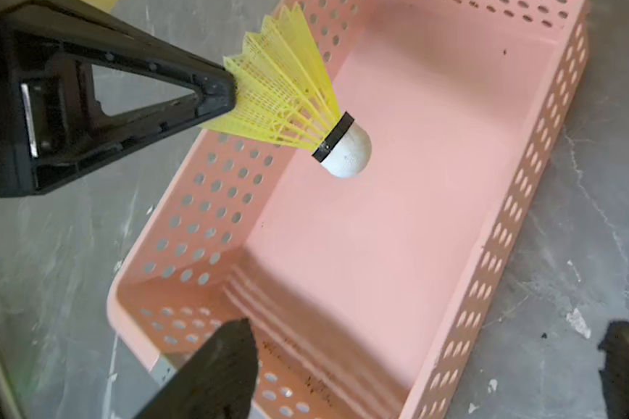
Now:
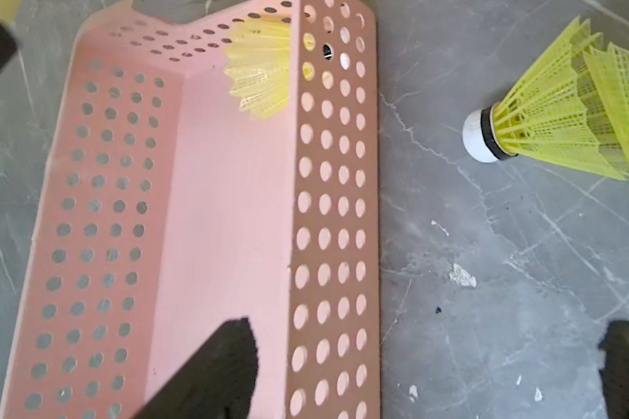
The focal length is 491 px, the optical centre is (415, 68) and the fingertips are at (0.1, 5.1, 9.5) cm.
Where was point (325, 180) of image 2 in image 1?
[520, 191]
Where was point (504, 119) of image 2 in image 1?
out of view
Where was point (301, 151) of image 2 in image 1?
[522, 164]
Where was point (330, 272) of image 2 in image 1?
[490, 261]
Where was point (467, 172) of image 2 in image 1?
[620, 241]
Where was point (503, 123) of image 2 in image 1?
out of view
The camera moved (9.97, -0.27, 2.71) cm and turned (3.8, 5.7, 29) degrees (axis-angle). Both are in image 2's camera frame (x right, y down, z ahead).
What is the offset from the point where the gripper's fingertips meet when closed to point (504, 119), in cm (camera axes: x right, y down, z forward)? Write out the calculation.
In image 1: out of view, so can't triangulate
Estimated depth ≈ 23.5 cm
Right of the camera ≈ 4.3 cm
Down from the camera ≈ 2.2 cm
From the fingertips = (right, down, depth) − fingertips = (4.3, 2.2, 23.5) − (0.1, 5.1, 9.5) = (4.2, -2.9, 14.0) cm
Between the fingers? no
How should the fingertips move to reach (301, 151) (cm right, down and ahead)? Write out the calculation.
In image 1: (522, 164)
Lens distortion: small
Without the rotation = (522, 164) rotated by (-3.8, -5.7, -29) degrees = (515, 143)
Shift in x = 515 − 301 = 214 px
Pixels from centre = 515 − 415 = 100 px
Depth = (focal length × move right − pixels from centre × move ahead) ÷ shift = (491 × 9.97 − 100 × 2.71) ÷ 214 = (4895.27 − 271) ÷ 214 = 4624.27 ÷ 214 = 21.6 cm
Right of the camera ≈ -5.0 cm
Down from the camera ≈ 3.4 cm
From the fingertips = (right, down, depth) − fingertips = (-5.0, 3.4, 21.6) − (0.1, 5.1, 9.5) = (-5.1, -1.7, 12.1) cm
Between the fingers? no
